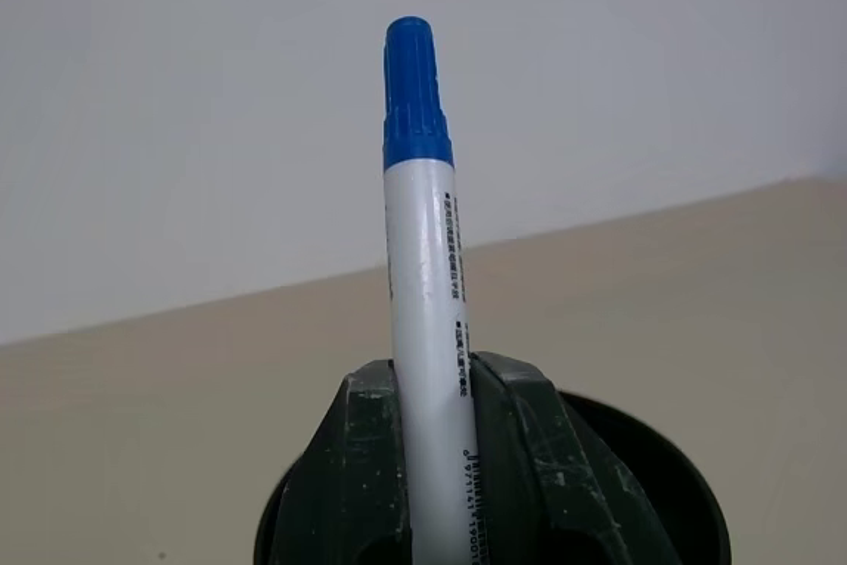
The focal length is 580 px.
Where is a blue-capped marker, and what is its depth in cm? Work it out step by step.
Position in the image: (422, 295)
Edge pixels: (393, 341), (468, 336)
Apparent size = √((468 − 393)² + (341 − 336)²) = 75 px
Physical size ≈ 1.2 cm
Depth = focal length × physical size ÷ apparent size = 580 × 1.2 ÷ 75 = 9.3 cm
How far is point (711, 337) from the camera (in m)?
0.39
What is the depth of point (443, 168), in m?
0.10
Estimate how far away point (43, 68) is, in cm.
47.2
